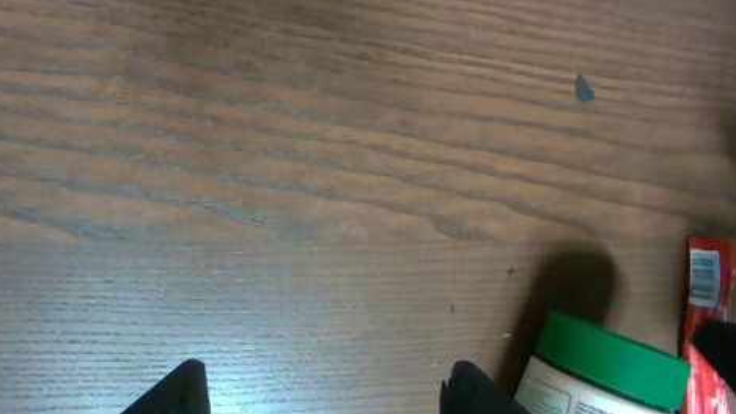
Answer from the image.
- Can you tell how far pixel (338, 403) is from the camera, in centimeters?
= 26
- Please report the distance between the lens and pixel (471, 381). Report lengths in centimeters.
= 8
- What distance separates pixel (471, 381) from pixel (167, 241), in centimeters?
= 18
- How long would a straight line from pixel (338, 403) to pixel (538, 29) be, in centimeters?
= 22
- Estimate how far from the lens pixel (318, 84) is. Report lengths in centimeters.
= 24
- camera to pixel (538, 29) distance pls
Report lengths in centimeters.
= 28
